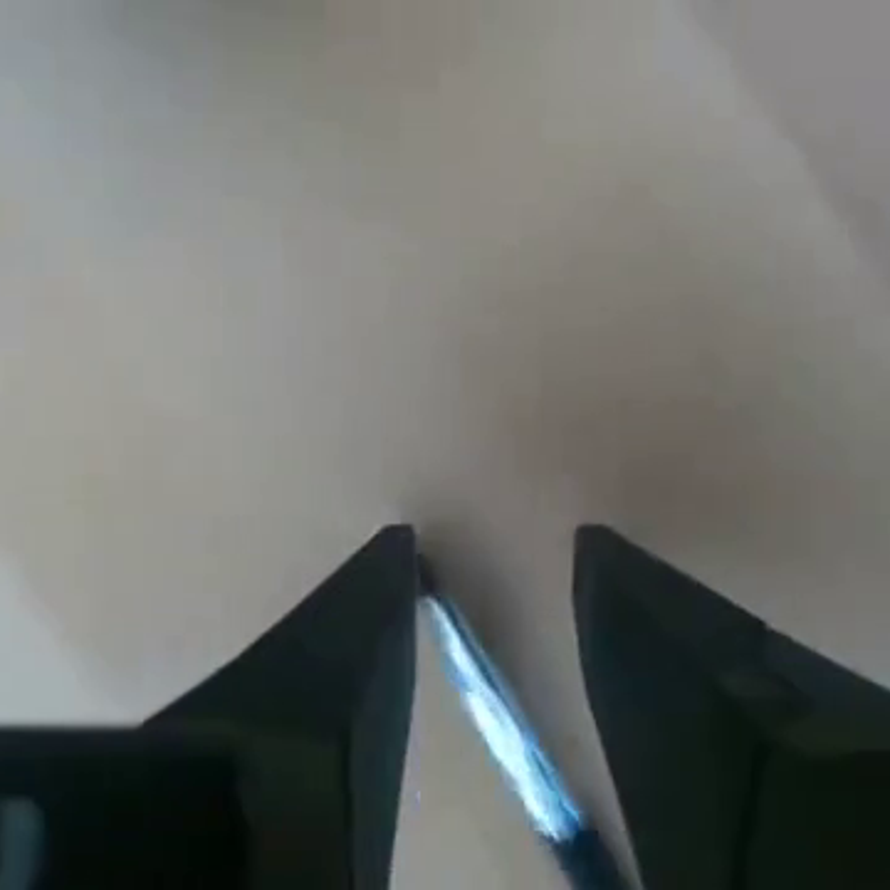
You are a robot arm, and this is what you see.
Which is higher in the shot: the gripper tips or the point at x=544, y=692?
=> The gripper tips are higher in the shot.
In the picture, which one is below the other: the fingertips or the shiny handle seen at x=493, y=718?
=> In the picture, the shiny handle seen at x=493, y=718 is below the fingertips.
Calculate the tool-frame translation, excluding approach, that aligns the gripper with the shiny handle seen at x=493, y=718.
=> The gripper should go 1 mm to the right and 30 mm down.
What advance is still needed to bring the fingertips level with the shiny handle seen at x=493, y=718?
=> Still 10 mm.
